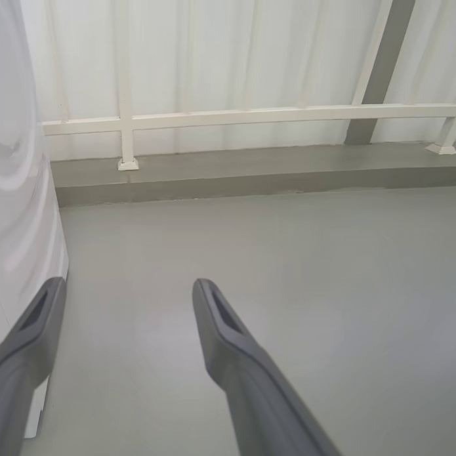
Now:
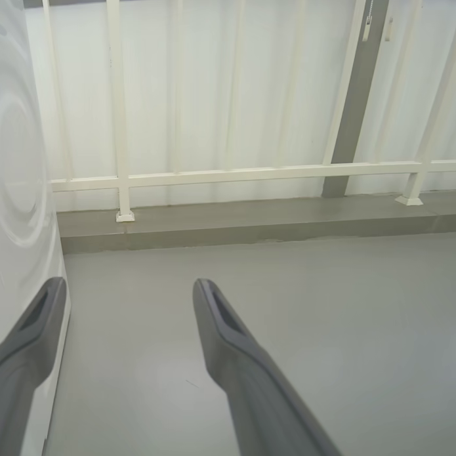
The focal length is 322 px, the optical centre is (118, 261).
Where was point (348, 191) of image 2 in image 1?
[374, 138]
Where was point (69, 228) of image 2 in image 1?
[65, 177]
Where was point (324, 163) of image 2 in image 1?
[354, 103]
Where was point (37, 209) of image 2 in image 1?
[22, 145]
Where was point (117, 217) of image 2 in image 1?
[119, 165]
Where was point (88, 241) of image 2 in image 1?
[86, 193]
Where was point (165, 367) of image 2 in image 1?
[174, 331]
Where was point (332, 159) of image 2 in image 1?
[364, 99]
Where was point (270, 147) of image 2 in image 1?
[294, 83]
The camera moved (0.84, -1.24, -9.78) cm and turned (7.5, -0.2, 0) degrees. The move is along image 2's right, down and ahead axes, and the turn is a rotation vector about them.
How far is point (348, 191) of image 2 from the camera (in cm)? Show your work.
Match in image 1: (374, 138)
Lens distortion: too large to triangulate
Depth ≈ 134.8 cm
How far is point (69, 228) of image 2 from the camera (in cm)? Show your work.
Match in image 1: (65, 177)
Lens distortion: small
With the camera's turn undone = (65, 177) rotated by (-7.5, 0.2, 0) degrees = (67, 221)
Shift in y = 221 - 228 = -7 px, too small to triangulate
Depth ≈ 125.2 cm
